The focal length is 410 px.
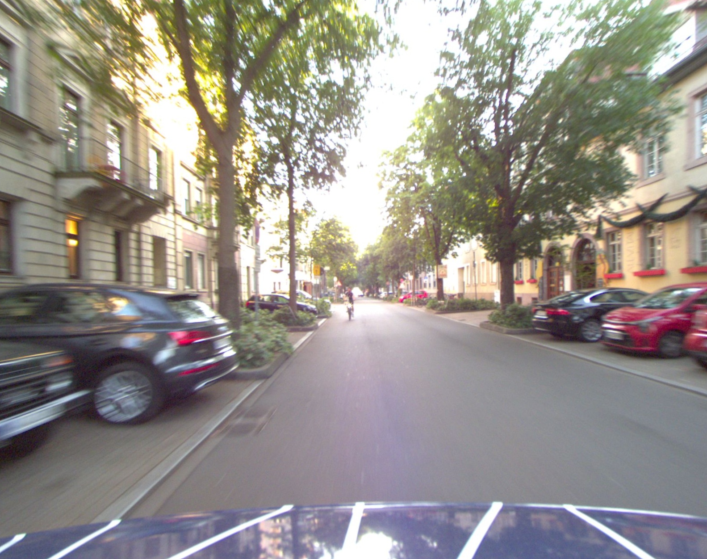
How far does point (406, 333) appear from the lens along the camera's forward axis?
1516 cm

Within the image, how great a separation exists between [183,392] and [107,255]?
11175 mm

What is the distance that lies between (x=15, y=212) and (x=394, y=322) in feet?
48.0

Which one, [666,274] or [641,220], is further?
[641,220]

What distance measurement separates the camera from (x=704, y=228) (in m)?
13.5

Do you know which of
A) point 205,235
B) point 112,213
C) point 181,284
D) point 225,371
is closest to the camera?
point 225,371

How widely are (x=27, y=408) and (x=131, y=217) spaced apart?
13.3 meters

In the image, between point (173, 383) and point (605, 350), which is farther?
point (605, 350)

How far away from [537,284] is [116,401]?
25.5 meters

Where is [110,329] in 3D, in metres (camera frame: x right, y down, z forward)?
(-2.84, 0.59, 4.78)

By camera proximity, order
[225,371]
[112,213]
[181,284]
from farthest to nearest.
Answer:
[181,284]
[112,213]
[225,371]

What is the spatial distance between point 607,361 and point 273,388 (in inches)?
276

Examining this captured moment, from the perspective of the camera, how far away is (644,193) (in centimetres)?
1613

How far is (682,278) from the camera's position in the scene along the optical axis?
14.1 meters

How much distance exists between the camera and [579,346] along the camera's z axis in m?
10.6

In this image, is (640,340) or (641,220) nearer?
(640,340)

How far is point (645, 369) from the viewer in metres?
7.73

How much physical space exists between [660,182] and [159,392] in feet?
59.2

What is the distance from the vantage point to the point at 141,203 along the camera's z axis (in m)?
14.0

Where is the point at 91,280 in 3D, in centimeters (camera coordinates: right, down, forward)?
(-812, 8, 1279)

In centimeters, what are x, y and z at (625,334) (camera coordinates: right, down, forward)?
(566, 116, 832)

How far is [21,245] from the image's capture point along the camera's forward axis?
33.3 feet

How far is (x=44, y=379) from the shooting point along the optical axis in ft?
12.0
